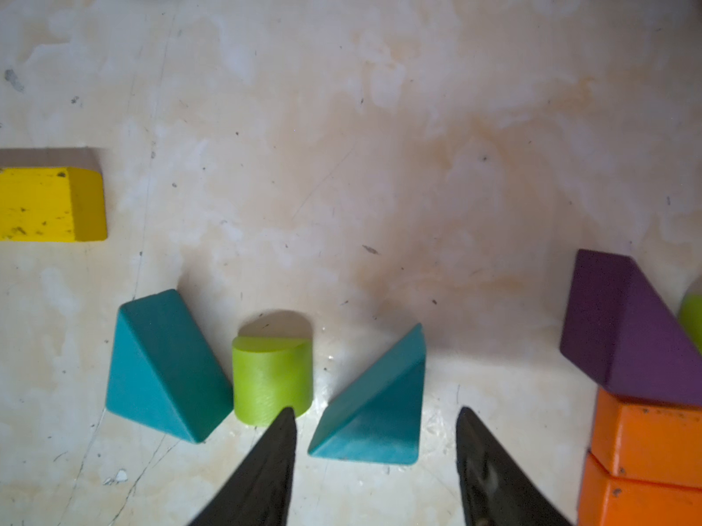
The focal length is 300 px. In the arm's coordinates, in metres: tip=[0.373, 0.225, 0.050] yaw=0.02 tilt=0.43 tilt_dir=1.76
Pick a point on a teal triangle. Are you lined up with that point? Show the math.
Teal triangle: at (380, 424)
Going straight down, the gripper lands at: (375, 412)
Gap right in the picture ≈ 0.002 m
Gap up in the picture ≈ -0.004 m
Picture right, in the arm's axes = (cos(yaw), sin(yaw)) = (cos(0.02), sin(0.02)) = (1.000, 0.020)
Picture up, in the arm's axes = (-sin(yaw), cos(yaw)) = (-0.020, 1.000)
Move = gap right · picture right + gap up · picture up = 0.002 · (1.000, 0.020) + (-0.004) · (-0.020, 1.000) = (0.002, -0.004) m
Target = tip + move = (0.373, 0.225) + (0.002, -0.004) = (0.375, 0.221) m
Distance to move = √(0.002² + (-0.004)²) = 0.004 m
Lined up (within 0.02 m)? 0.004 < 0.02, so yes
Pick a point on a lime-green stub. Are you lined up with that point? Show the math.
Lime-green stub: at (272, 379)
Going straight down, the gripper lands at: (375, 412)
Gap right in the picture ≈ -0.043 m
Gap up in the picture ≈ 0.004 m
Picture right, in the arm's axes = (cos(yaw), sin(yaw)) = (cos(0.02), sin(0.02)) = (1.000, 0.020)
Picture up, in the arm's axes = (-sin(yaw), cos(yaw)) = (-0.020, 1.000)
Move = gap right · picture right + gap up · picture up = -0.043 · (1.000, 0.020) + 0.004 · (-0.020, 1.000) = (-0.043, 0.003) m
Target = tip + move = (0.373, 0.225) + (-0.043, 0.003) = (0.330, 0.228) m
Distance to move = √((-0.043)² + 0.003²) = 0.043 m
Lined up (within 0.02 m)? 0.043 ≥ 0.02, so no
